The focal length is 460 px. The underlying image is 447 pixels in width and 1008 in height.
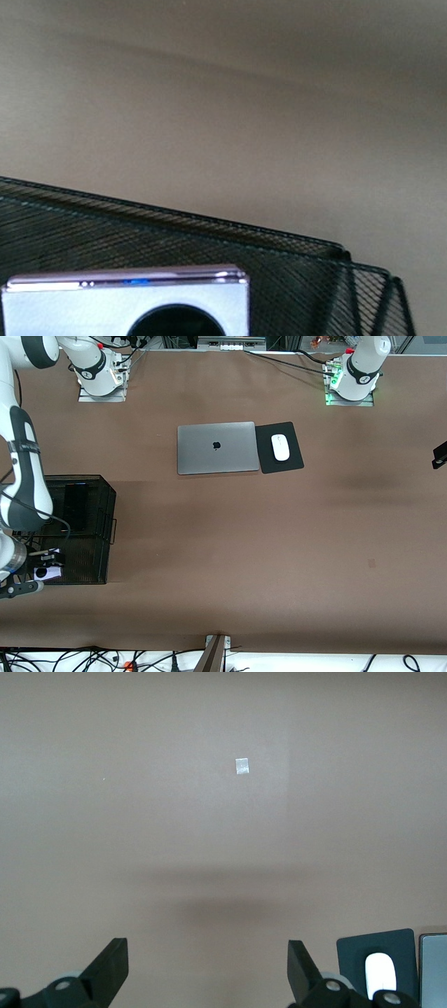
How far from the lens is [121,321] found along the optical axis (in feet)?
0.43

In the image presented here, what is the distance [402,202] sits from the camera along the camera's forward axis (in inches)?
12.42

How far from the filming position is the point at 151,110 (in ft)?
0.94

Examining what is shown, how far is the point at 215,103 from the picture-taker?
0.29m

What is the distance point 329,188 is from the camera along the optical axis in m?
0.31

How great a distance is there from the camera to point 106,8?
0.916 ft

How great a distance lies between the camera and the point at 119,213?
283 mm

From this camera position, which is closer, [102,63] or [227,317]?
[227,317]

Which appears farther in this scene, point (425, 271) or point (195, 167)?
point (425, 271)

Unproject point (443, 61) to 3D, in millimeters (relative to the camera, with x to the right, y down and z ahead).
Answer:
(139, -67, 316)

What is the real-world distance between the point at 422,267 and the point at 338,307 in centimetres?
6.4

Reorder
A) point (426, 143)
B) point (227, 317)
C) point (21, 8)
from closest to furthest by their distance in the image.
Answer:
point (227, 317)
point (21, 8)
point (426, 143)

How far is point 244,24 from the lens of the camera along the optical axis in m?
0.29

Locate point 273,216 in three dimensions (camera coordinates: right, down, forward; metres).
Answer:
(0.032, 0.031, 0.301)

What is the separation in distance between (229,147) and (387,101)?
4.15 inches

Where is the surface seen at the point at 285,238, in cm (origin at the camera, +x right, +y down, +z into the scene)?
(3.9, 4.6, 30.0)

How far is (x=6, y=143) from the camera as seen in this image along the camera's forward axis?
27.1cm

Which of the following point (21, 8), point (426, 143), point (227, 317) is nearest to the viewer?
point (227, 317)

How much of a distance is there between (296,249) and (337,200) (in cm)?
4.2

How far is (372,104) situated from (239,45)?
0.306 feet

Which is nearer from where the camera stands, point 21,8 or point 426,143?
point 21,8

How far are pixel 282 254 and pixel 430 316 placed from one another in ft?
0.37

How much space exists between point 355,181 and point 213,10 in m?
0.14
